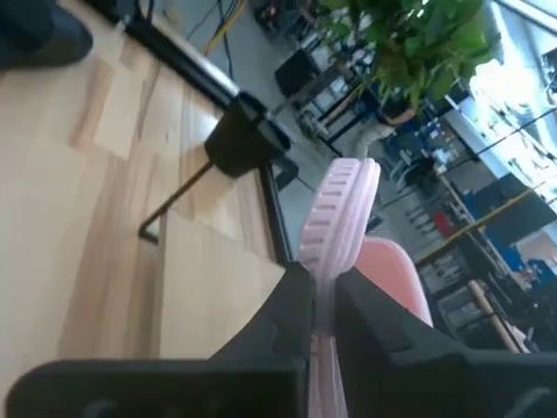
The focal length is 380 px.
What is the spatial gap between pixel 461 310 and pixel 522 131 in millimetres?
2608

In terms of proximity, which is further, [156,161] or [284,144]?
[284,144]

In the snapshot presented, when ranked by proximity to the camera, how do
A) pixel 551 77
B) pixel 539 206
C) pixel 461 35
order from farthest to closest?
1. pixel 551 77
2. pixel 539 206
3. pixel 461 35

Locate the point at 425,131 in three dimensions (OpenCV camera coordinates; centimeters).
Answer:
(177.5, -93.0, 448.7)

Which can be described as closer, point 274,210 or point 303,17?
point 274,210

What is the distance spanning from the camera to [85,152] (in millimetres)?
392

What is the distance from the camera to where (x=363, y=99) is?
4.447 m

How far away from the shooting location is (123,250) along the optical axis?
0.355 metres

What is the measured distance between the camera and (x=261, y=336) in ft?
0.211

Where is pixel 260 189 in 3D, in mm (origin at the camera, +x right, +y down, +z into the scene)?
(-31, -34, 671)

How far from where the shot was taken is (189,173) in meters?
0.523

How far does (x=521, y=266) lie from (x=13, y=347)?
386.3 centimetres

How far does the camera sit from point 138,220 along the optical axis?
39.6cm

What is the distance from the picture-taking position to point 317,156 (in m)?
4.473

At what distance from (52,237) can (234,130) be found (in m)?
0.307

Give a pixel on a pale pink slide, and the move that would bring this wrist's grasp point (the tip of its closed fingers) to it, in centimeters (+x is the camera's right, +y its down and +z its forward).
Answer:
[332,221], offset (0.3, -1.5, 0.1)

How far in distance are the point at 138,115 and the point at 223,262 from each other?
0.854 ft

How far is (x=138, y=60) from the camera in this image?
1.966ft
